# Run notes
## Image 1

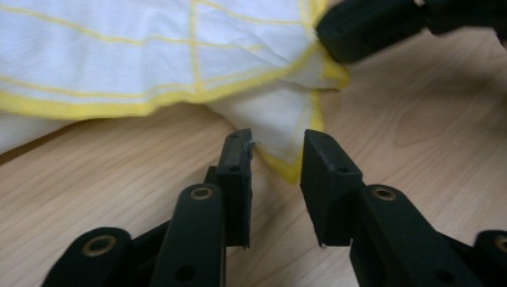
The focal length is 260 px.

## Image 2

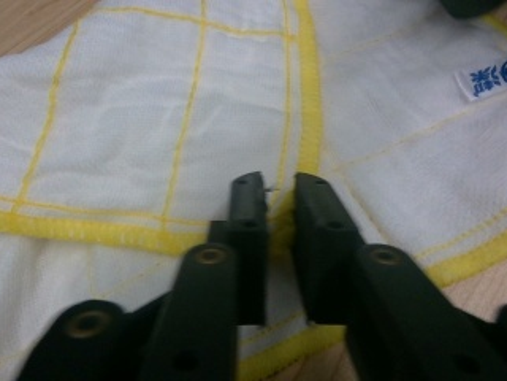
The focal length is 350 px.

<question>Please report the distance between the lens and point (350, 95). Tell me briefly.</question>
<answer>Approximately 136 mm.</answer>
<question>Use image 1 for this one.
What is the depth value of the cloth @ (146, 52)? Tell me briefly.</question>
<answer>Maybe 128 mm.</answer>
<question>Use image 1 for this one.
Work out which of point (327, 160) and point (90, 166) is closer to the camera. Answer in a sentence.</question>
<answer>That's point (327, 160).</answer>
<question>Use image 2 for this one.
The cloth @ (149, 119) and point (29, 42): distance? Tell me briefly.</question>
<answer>111 mm</answer>
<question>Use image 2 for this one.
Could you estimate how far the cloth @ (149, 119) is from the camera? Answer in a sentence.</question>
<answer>It's about 121 mm away.</answer>
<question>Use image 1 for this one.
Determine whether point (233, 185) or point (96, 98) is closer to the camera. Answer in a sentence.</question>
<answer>I'd say point (233, 185).</answer>
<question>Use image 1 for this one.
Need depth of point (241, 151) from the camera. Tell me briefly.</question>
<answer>85 mm.</answer>
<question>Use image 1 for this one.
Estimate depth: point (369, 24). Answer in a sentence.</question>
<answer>Point (369, 24) sits about 113 mm away.</answer>
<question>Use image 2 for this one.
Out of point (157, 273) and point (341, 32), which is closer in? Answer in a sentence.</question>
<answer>Point (157, 273) is in front.</answer>
